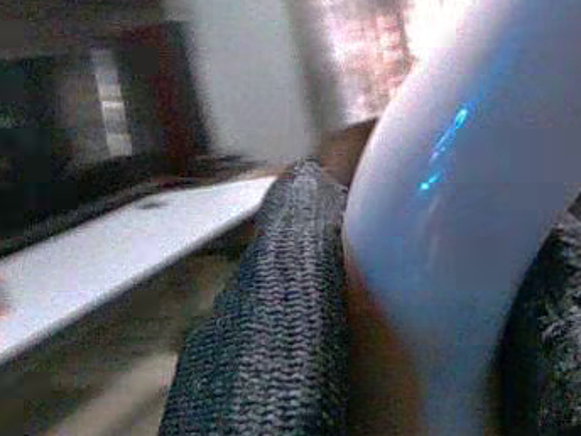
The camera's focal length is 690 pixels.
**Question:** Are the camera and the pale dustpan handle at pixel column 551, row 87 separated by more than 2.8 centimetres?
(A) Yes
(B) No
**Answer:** A

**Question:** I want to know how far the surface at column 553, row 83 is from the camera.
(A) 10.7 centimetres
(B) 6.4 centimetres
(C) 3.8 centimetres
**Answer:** B

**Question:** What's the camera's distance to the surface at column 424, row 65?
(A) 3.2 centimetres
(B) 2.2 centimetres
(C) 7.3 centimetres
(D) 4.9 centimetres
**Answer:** C

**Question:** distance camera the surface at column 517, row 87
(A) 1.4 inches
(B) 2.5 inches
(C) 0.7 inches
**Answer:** B

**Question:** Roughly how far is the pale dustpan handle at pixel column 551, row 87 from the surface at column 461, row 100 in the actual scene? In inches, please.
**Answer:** 0.3 inches

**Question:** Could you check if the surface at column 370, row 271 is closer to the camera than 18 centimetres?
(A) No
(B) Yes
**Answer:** B

